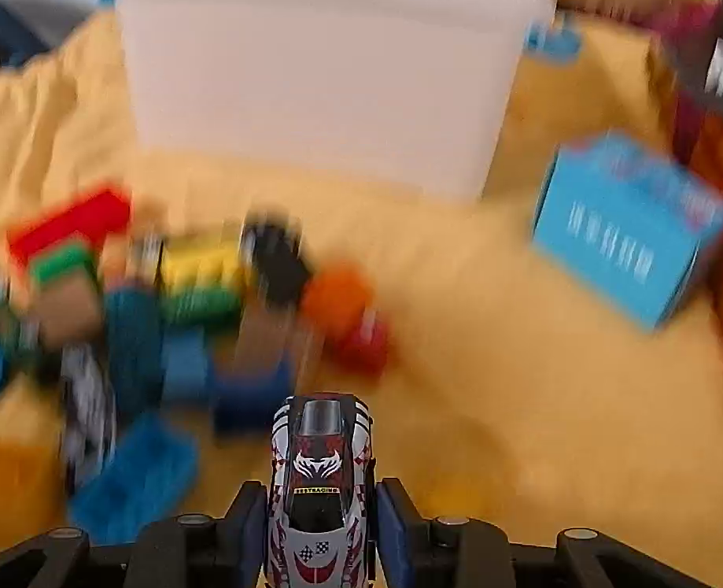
measured depth of the white plastic bin at (328, 66): 30.9 cm
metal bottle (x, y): no metal bottle in view
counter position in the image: counter not visible
